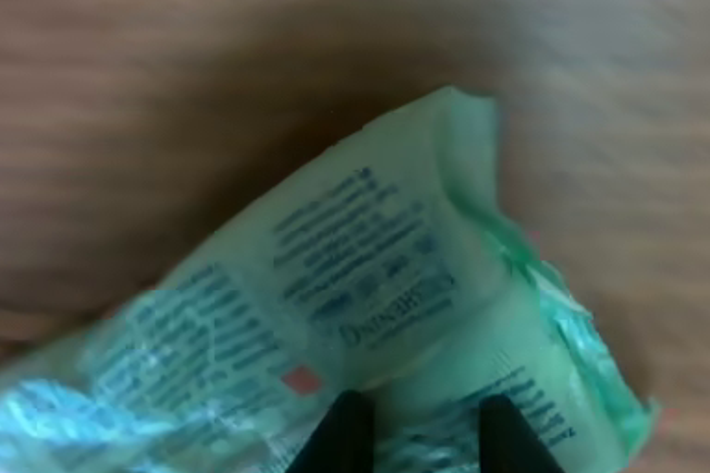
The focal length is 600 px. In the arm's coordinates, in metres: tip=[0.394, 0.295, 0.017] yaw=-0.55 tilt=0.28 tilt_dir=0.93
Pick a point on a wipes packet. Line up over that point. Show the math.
Wipes packet: pixel (370, 285)
Where the gripper would land: (444, 426)
Gap right in the image ≈ -0.011 m
Gap up in the image ≈ 0.024 m
Image right, in the arm's axes = (cos(yaw), sin(yaw)) = (cos(-0.55), sin(-0.55)) = (0.853, -0.523)
Image up, in the arm's axes = (-sin(yaw), cos(yaw)) = (0.523, 0.853)
Move = gap right × image right + gap up × image up = -0.011 × (0.853, -0.523) + 0.024 × (0.523, 0.853) = (0.003, 0.026) m
Goal = tip + move = (0.394, 0.295) + (0.003, 0.026) = (0.397, 0.321) m
Length of the move = √(0.003² + 0.026²) = 0.026 m
Lined up before moving (within 0.02 m)? 0.026 ≥ 0.02, so no
